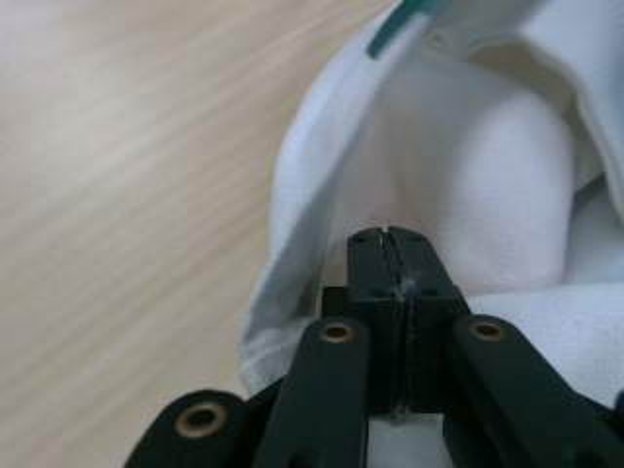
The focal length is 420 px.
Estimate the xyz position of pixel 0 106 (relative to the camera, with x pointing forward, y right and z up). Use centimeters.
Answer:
(22.1, -15.2, 6.3)

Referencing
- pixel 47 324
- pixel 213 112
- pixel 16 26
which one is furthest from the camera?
pixel 16 26

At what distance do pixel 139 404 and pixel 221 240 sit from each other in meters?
0.061

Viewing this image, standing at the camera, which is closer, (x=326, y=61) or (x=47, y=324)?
(x=47, y=324)

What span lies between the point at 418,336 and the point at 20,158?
200 mm

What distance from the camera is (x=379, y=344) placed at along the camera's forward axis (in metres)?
0.078

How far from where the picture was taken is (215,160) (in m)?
0.185

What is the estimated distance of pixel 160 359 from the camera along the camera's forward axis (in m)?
0.141

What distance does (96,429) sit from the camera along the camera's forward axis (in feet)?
0.436

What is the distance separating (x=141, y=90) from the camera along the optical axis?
0.215 meters

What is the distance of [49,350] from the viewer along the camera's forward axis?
0.489 feet

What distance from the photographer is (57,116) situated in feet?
0.696

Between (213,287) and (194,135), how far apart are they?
77 millimetres

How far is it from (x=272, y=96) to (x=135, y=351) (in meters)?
0.125

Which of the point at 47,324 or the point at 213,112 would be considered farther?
the point at 213,112

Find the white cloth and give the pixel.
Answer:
(484, 166)

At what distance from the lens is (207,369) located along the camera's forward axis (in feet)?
0.450

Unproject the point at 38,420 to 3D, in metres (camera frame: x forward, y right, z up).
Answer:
(0.137, -0.084, -0.057)
